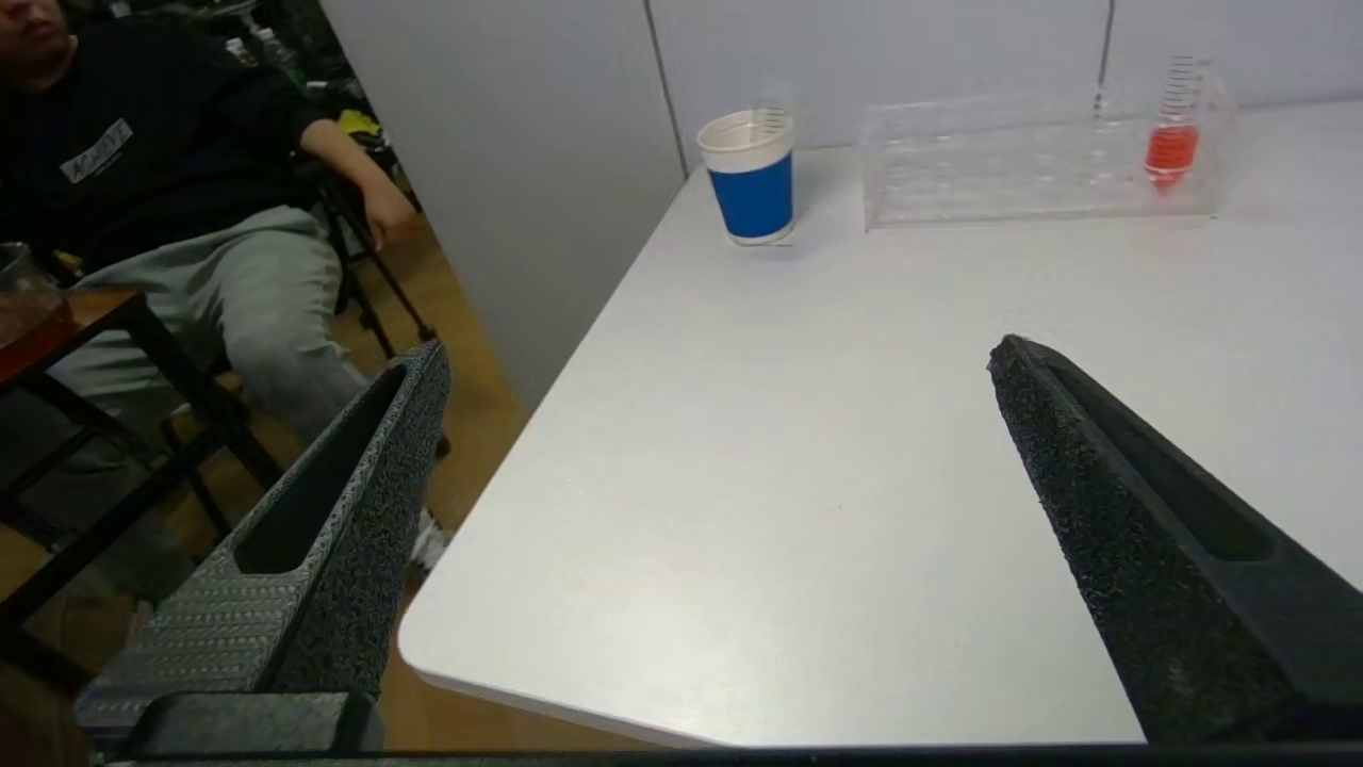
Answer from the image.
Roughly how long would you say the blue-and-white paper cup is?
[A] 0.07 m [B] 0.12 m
B
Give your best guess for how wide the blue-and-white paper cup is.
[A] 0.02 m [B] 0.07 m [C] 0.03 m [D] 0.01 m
B
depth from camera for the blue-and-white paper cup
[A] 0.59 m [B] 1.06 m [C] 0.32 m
A
